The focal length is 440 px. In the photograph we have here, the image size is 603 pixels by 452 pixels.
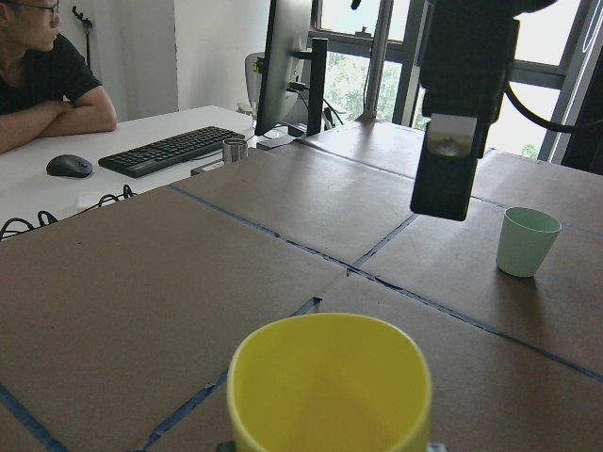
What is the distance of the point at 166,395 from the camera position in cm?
40.4

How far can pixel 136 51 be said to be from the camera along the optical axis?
2.279 meters

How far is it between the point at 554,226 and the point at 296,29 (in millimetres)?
747

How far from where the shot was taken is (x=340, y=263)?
24.75 inches

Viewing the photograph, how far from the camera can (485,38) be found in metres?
0.161

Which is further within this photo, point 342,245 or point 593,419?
point 342,245

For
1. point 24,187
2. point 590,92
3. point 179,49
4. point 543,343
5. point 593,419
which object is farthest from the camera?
point 179,49

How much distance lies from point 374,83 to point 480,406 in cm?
106.1

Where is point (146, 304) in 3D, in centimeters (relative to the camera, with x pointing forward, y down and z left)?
(51.5, 8.9, 18.3)

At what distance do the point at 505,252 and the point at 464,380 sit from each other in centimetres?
25.1

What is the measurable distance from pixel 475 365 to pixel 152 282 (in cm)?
39.3

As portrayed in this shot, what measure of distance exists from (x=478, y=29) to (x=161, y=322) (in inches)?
17.17

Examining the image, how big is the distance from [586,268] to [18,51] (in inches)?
54.80

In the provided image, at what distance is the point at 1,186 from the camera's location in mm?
956

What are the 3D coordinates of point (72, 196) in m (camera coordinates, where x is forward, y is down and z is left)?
(0.947, -0.070, 0.497)

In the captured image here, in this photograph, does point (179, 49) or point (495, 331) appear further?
point (179, 49)

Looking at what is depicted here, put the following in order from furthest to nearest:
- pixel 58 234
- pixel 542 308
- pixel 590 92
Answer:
pixel 590 92
pixel 58 234
pixel 542 308

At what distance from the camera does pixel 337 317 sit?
0.182 meters

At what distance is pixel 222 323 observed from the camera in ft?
1.634

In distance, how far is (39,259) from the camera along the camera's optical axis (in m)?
0.577

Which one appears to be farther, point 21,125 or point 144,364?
point 21,125

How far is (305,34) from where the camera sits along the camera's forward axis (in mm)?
1164

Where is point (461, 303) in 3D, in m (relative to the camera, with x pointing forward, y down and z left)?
(0.567, 0.097, -0.206)
